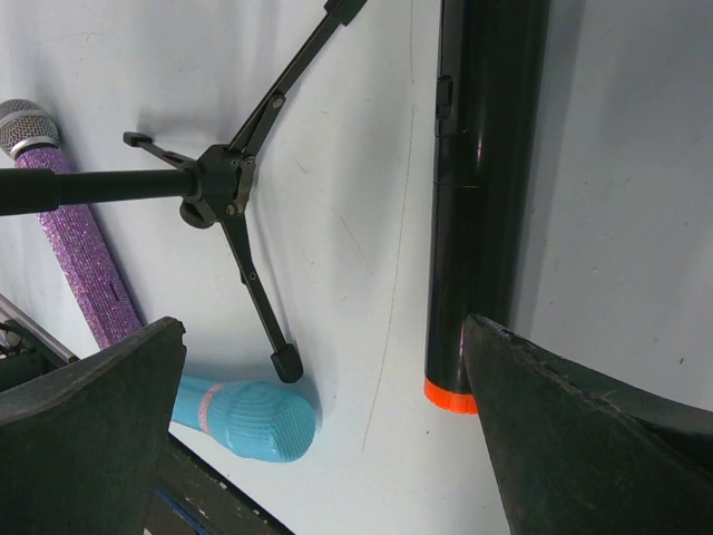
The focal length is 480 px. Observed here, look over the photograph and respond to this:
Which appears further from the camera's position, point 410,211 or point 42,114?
point 42,114

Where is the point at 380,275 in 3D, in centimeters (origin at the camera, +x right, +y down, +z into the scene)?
(1.2, 0.4, 24.7)

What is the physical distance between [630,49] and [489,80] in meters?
0.05

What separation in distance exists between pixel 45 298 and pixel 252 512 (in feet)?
1.13

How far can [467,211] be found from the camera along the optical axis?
0.18 metres

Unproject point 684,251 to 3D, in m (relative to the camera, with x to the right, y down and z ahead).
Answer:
(0.114, -0.006, 0.174)

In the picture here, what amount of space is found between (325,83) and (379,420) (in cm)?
18.2

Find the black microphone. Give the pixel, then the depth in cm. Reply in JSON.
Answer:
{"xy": [479, 190], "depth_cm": 17.7}

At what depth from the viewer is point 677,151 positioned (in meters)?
0.17

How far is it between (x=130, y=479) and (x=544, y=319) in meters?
0.17

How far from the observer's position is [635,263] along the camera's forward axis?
183 millimetres

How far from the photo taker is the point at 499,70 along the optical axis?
0.17m

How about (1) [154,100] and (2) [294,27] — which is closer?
(2) [294,27]

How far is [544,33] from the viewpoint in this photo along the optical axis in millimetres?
168

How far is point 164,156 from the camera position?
0.31 m

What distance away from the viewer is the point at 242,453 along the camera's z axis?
0.28m

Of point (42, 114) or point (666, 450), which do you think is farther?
point (42, 114)

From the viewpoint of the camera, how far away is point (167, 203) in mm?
341
